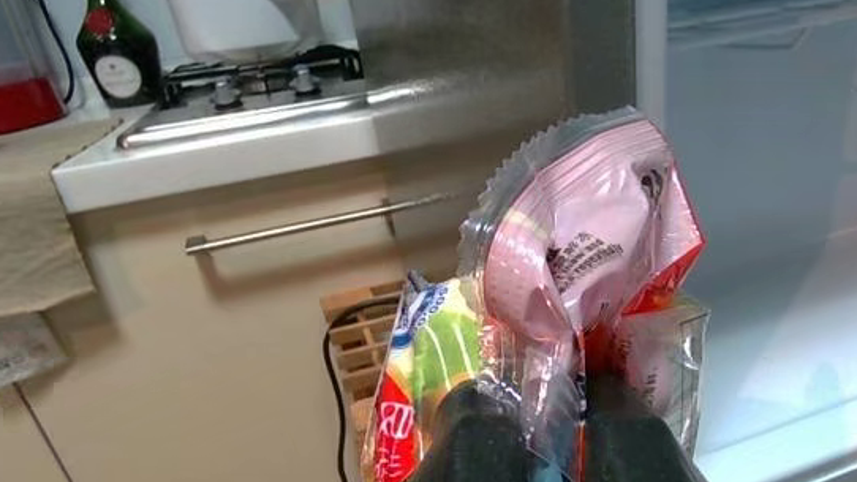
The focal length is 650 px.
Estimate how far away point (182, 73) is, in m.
0.842
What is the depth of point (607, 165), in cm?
8.5
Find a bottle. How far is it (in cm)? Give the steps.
Position in the image: (120, 54)
Endpoints: (78, 47), (134, 17)
Size in pixels = sqrt((134 - 78)^2 + (47 - 17)^2) = 64 px
Actual size: about 8.5 cm
Distance = focal length * actual size / size in pixels = 650 * 8.5 / 64 = 86.3 cm
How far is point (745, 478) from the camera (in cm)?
31.6
